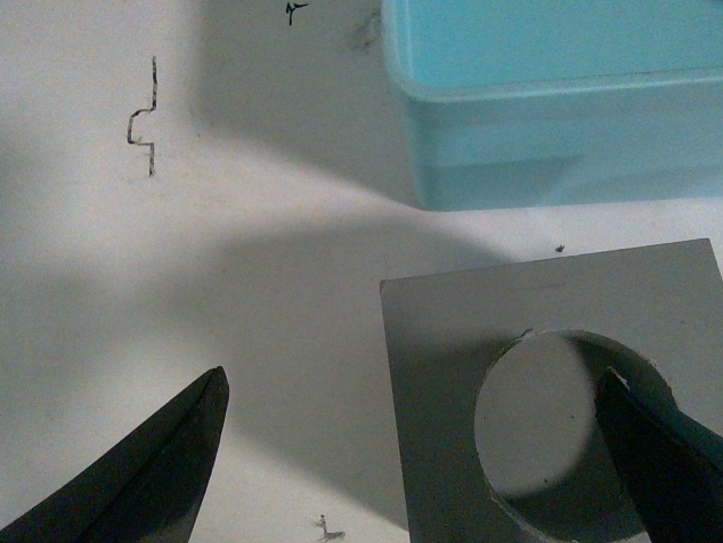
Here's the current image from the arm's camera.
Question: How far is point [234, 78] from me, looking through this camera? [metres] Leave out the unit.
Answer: 0.244

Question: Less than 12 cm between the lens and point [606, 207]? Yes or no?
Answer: No

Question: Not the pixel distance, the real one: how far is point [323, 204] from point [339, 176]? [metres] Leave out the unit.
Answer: 0.017

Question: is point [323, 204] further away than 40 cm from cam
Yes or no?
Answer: No

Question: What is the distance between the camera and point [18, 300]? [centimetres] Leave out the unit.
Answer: 22.7

